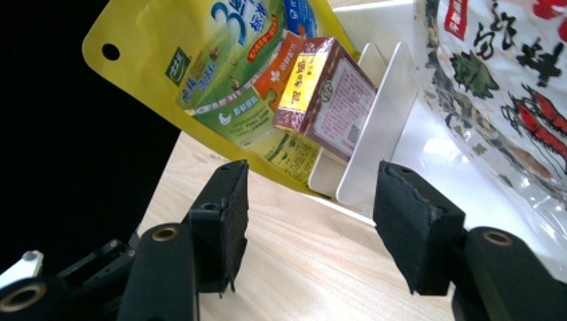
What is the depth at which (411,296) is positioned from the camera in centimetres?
21.0

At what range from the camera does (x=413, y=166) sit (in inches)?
9.31

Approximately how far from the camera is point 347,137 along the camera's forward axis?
19.6 cm

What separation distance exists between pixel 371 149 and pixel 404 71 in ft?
0.218

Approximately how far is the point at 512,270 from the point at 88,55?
0.472 ft

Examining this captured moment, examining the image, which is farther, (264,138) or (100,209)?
(100,209)

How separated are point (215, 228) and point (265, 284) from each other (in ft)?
0.812

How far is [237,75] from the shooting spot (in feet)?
0.553

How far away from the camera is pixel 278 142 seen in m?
0.191

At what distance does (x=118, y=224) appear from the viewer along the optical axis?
2.534ft

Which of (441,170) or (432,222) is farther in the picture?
(441,170)

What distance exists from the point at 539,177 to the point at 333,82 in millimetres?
116

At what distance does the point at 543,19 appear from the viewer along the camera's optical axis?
0.097 meters

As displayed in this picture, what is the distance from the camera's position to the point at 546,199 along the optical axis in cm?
15.1

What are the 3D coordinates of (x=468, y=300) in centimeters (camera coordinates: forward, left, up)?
(6.5, -4.2, -3.2)

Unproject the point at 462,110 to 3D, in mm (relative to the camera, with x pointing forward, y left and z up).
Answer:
(179, -111, 31)

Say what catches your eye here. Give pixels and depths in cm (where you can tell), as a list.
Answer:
- thin white divider [375,141]: 22.3 cm
- clear snack bag [508,86]
- yellow pouch [219,74]: 16.2 cm
- small red-brown box [328,94]: 17.0 cm

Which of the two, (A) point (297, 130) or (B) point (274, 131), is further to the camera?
(B) point (274, 131)
